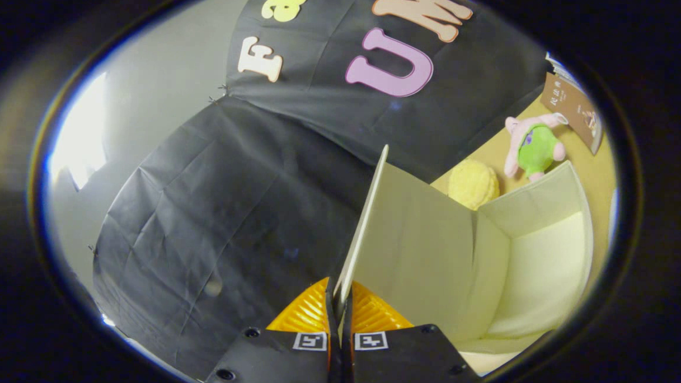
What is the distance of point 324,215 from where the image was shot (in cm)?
74.8

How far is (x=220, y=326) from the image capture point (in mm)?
397

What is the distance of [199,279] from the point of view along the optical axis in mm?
474

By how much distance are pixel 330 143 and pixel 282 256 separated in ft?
2.143

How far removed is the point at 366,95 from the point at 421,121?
0.263 meters

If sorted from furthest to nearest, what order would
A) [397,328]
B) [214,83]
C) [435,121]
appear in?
[214,83] > [435,121] > [397,328]

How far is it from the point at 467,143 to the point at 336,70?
0.662 metres

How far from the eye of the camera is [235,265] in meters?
0.551

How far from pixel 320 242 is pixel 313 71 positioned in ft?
2.791

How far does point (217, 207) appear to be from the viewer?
0.645m

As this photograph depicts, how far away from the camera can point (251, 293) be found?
0.514 m

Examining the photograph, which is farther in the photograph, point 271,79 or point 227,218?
point 271,79

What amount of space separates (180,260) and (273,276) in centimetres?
38.1

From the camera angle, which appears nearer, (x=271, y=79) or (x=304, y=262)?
(x=304, y=262)

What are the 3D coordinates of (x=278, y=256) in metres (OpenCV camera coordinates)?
(-0.218, 0.258, 0.616)

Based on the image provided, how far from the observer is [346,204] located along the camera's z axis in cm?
79.8

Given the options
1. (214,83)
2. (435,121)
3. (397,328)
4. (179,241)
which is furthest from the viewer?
(214,83)

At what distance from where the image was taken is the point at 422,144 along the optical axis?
2.590 feet

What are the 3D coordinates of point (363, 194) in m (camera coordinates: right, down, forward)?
(0.099, 0.013, 0.843)

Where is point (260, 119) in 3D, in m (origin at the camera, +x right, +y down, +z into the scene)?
(-0.440, -0.465, 0.938)

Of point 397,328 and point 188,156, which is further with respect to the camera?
point 188,156

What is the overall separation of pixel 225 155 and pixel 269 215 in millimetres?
408

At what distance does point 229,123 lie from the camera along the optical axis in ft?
2.883
